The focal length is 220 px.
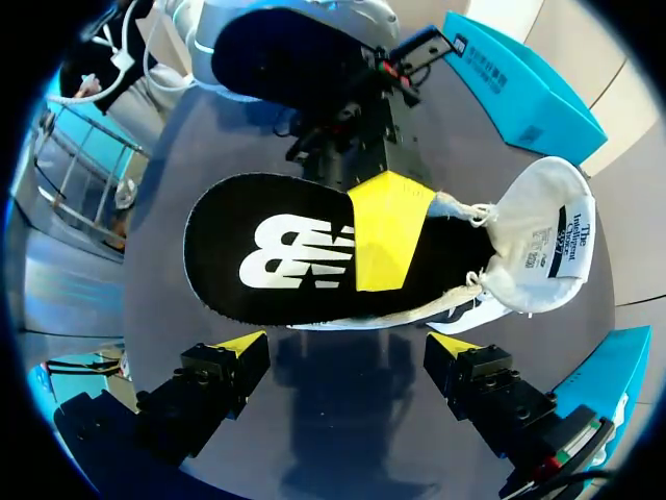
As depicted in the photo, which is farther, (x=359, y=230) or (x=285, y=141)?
(x=285, y=141)

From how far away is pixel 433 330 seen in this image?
0.655 feet

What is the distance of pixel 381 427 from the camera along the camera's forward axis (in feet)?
0.57

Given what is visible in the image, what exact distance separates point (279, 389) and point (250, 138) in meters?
0.32

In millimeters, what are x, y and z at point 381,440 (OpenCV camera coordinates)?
(36, 195, 171)

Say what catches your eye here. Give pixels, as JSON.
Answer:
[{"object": "insole", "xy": [313, 251]}]

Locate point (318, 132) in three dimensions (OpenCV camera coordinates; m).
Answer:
(-0.016, -0.071, 0.111)

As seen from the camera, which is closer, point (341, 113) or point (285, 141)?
point (341, 113)

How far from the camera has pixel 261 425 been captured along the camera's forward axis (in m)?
0.17

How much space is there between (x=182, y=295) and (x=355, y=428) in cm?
24.3

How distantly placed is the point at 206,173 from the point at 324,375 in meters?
0.29

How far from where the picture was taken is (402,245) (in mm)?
79

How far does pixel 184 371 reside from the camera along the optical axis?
5.4cm

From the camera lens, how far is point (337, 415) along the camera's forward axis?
0.18 meters

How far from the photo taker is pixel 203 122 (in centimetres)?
27.0

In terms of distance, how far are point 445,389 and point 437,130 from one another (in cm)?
31.4

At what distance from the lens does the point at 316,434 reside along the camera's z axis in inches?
6.76

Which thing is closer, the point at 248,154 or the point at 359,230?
the point at 359,230
